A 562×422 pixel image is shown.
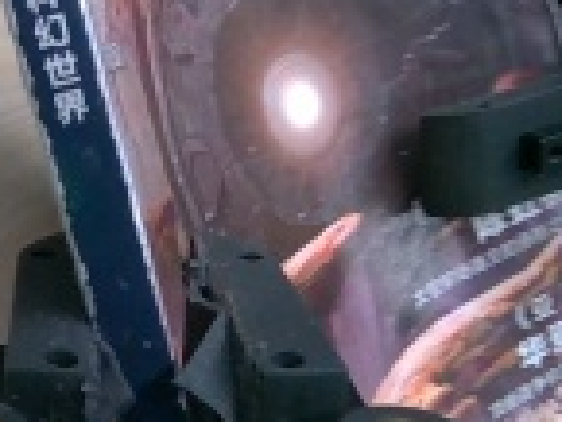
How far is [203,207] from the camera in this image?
0.164 meters

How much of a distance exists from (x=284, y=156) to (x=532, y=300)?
0.242ft

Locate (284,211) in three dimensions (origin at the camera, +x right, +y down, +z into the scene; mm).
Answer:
(0, 0, 179)

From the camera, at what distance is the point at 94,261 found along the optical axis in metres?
0.085

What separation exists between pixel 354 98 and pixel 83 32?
115mm

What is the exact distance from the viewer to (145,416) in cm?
8.6

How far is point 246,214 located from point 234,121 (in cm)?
1.9

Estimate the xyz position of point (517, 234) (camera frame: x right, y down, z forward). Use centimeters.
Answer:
(5.2, 0.6, 21.2)

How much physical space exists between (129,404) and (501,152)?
124mm

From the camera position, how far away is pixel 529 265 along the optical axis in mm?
214

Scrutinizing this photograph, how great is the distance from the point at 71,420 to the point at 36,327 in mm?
12

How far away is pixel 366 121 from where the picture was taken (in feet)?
0.629

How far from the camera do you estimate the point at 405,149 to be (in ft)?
0.648

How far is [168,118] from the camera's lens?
0.516 ft

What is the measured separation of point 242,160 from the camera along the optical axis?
172 mm

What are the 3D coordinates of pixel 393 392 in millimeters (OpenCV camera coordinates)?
(23, 40, 194)

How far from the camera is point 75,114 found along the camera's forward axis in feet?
0.267
